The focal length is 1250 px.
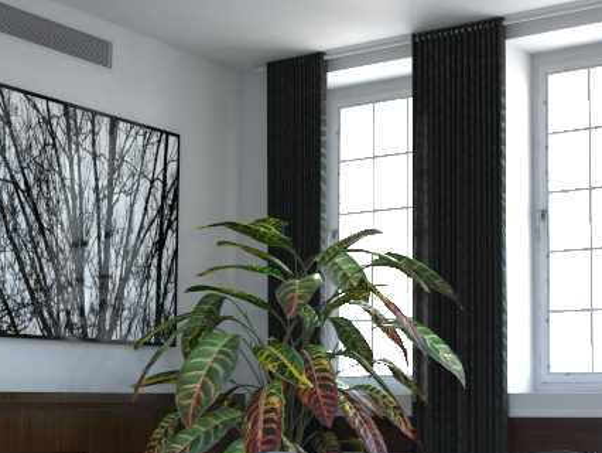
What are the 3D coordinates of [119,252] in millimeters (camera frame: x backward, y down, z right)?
(-7229, 152, -1008)

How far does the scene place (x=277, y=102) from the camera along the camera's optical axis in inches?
314

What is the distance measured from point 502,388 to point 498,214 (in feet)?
3.15

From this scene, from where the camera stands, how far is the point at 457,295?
6931mm

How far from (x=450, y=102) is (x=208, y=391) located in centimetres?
220

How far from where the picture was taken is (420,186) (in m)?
7.21

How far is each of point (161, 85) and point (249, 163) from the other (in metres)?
0.84

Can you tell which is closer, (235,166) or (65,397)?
(65,397)

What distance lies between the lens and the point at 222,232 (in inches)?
318

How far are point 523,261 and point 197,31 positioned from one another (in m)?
2.32

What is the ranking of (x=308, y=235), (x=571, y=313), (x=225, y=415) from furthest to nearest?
(x=308, y=235)
(x=571, y=313)
(x=225, y=415)

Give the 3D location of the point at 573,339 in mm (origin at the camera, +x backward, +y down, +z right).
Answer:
(-6952, 634, 1536)

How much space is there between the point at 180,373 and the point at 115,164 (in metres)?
1.47

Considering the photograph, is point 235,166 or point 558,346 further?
point 235,166

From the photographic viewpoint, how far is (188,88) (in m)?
7.90

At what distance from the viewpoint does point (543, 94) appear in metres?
7.23

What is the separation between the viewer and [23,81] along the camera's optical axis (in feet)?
22.3

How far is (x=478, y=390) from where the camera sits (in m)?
6.80

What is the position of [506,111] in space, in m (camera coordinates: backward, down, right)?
(-7.06, -0.66, 1.17)

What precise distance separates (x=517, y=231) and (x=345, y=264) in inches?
41.2

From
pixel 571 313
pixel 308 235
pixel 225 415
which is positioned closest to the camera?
pixel 225 415

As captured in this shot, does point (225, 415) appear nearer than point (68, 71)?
Yes

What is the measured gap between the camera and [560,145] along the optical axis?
7.15m
